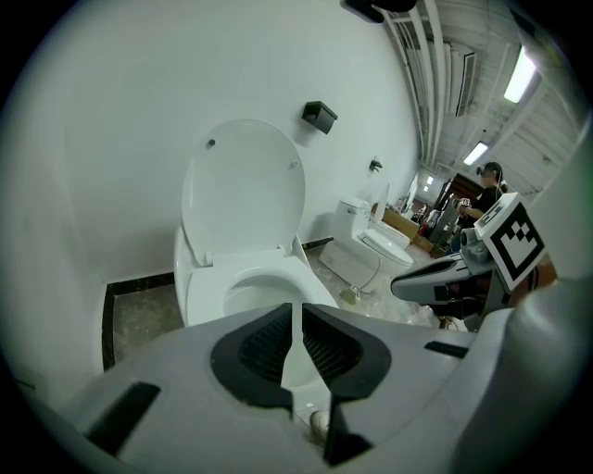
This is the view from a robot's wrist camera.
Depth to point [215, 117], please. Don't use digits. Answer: forty-one centimetres
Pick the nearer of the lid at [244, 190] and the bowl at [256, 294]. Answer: the lid
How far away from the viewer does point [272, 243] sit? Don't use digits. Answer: forty-eight centimetres
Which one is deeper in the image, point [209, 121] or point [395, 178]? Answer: point [395, 178]
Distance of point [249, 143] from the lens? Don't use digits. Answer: thirty-two centimetres
